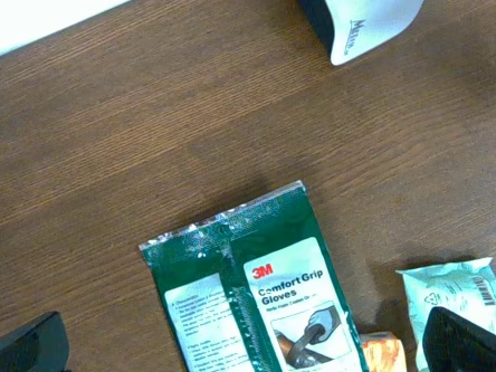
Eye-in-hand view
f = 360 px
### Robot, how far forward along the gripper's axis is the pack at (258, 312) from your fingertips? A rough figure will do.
roughly 138 millimeters

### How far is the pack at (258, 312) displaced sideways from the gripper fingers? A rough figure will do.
right: 9 millimeters

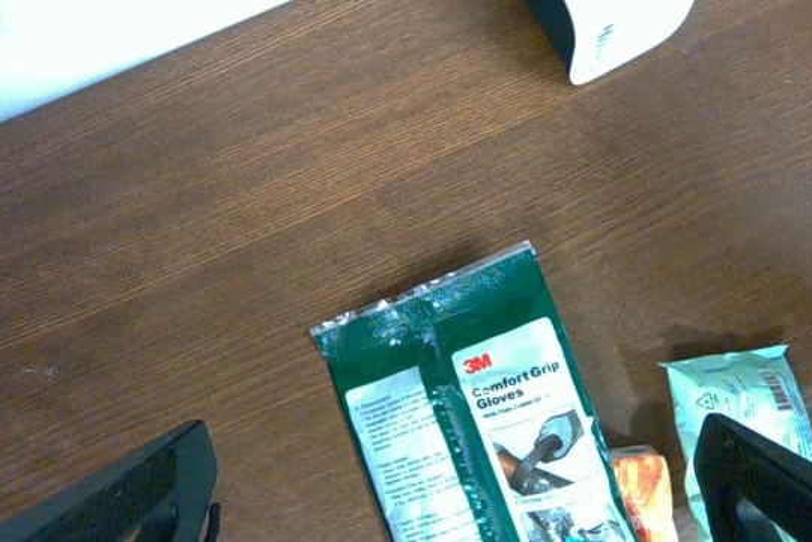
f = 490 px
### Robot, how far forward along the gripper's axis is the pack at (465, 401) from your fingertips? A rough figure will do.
roughly 143 millimeters

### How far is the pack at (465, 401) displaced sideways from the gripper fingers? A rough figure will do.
right: 4 millimeters

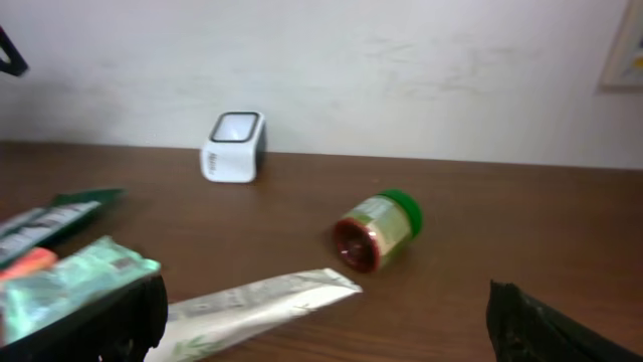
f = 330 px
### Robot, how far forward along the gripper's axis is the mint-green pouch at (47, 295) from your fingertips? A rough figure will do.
roughly 149 millimeters

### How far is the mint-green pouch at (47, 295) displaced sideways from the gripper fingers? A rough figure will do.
left: 246 millimeters

